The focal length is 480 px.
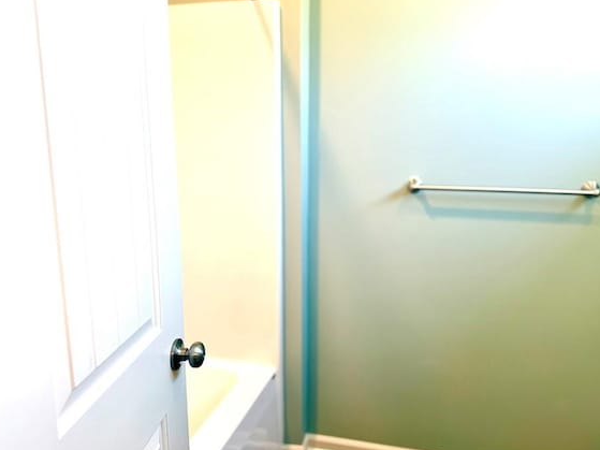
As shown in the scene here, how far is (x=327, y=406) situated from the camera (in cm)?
209

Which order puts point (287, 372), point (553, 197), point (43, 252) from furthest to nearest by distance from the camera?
point (287, 372)
point (553, 197)
point (43, 252)

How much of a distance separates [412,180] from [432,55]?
45 centimetres

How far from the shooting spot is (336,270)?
1.95 meters

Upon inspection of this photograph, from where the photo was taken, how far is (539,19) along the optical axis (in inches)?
62.8

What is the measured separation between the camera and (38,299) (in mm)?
603

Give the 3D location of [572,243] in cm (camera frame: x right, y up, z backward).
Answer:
(97, -7, -170)

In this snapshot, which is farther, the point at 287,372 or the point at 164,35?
the point at 287,372

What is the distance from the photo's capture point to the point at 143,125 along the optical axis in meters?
0.84

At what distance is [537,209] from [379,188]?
1.86ft

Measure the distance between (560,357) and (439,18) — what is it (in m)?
1.32

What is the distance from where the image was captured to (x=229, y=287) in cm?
193

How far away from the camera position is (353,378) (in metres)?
2.03

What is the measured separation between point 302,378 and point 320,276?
43 centimetres

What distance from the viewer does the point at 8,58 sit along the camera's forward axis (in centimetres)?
54

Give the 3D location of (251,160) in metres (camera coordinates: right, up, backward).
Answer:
(-0.18, 0.24, -1.80)

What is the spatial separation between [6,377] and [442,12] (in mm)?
1661

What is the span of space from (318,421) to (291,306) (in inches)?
23.0

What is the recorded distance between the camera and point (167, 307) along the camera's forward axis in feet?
3.22

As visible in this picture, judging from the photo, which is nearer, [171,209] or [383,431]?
[171,209]

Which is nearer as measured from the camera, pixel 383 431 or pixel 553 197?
pixel 553 197

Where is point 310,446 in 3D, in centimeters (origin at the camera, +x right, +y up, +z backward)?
(5, -98, -213)

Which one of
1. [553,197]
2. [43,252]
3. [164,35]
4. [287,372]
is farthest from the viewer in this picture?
[287,372]
